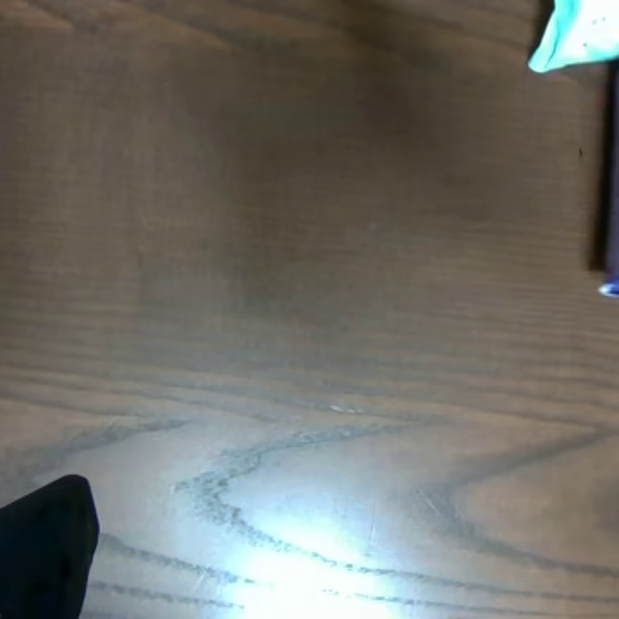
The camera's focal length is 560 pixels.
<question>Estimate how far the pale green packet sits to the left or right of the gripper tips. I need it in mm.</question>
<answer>Right: 122 mm.</answer>
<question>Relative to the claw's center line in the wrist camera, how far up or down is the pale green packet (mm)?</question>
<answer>Up: 78 mm.</answer>
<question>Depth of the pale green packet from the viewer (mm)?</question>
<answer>Around 287 mm.</answer>
